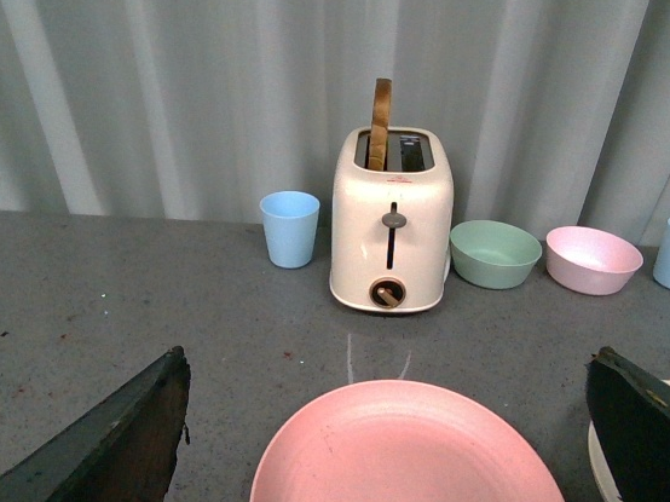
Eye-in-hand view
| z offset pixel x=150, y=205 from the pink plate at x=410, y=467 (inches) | 15.5 |
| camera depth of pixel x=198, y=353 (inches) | 19.8 |
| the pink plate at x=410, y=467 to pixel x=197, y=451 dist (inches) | 7.0 |
